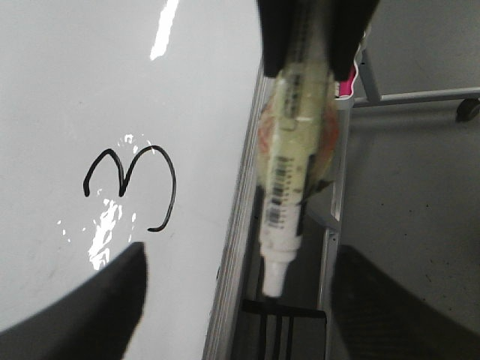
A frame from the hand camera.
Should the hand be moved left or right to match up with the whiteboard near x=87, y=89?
Looks like left.
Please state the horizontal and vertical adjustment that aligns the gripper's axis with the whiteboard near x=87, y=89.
Go 10.9 cm left and 2.8 cm up.
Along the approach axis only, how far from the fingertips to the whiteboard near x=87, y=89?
17.9 cm or so.
